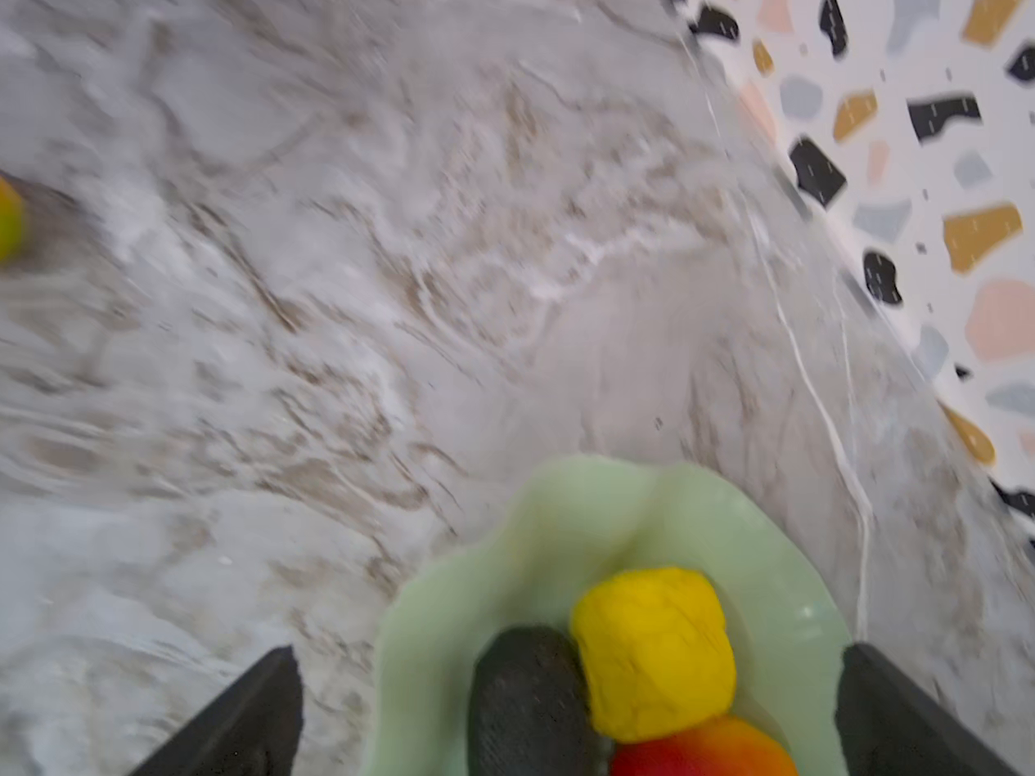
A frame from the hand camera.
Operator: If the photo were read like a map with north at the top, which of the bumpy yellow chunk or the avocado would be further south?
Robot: the avocado
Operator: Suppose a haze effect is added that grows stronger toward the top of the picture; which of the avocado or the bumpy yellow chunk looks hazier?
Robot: the bumpy yellow chunk
